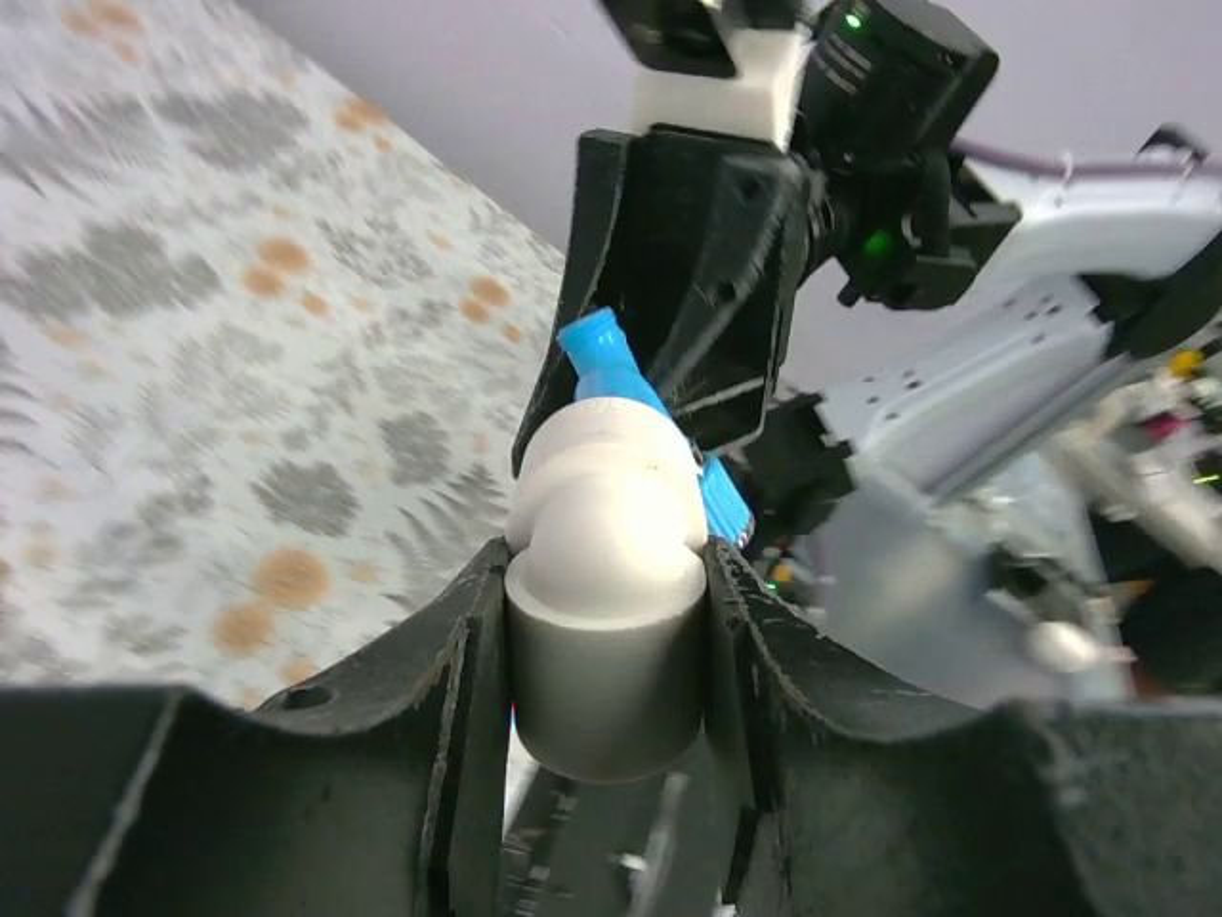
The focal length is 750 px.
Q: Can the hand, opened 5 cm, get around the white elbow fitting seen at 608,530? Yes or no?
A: yes
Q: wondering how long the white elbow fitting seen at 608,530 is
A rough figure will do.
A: approx. 7 cm
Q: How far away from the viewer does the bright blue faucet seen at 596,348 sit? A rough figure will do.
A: approx. 21 cm
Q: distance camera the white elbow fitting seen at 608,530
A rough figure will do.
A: approx. 12 cm
